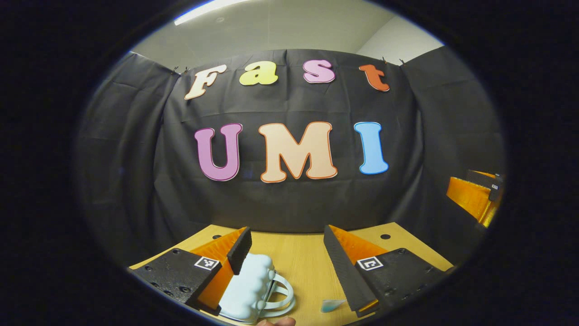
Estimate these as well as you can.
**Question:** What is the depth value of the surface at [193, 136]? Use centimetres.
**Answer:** 61.9 cm.

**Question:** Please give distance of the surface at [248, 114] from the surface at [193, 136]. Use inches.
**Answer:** 12.8 in.

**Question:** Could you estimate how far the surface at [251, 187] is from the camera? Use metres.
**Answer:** 0.617 m.

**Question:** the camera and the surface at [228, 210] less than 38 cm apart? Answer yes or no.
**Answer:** No.

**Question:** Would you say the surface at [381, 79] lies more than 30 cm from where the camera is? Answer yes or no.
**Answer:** Yes.

